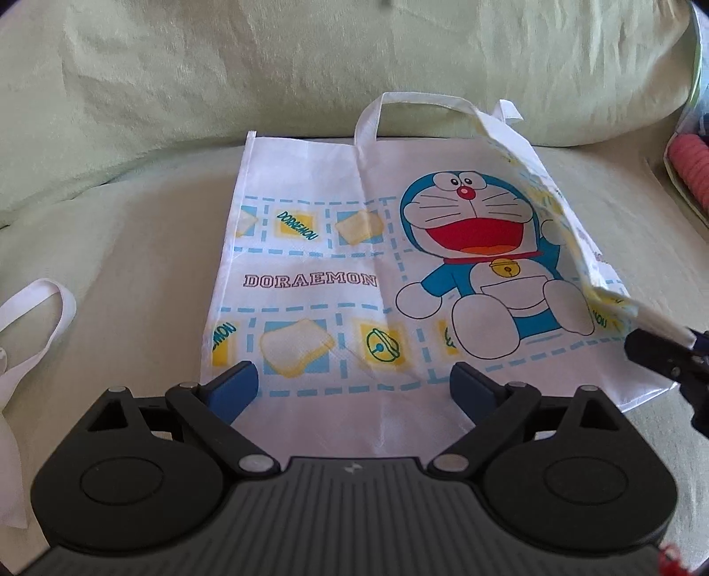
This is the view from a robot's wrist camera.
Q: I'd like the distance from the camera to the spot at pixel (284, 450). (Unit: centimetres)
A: 13.9 cm.
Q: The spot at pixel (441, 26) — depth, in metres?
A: 0.306 m.
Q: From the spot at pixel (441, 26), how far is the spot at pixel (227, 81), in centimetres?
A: 28.4 cm.
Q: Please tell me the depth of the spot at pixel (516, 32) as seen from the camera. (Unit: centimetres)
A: 30.4 cm.
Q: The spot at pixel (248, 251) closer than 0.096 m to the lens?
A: No.
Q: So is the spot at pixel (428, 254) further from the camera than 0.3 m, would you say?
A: No.
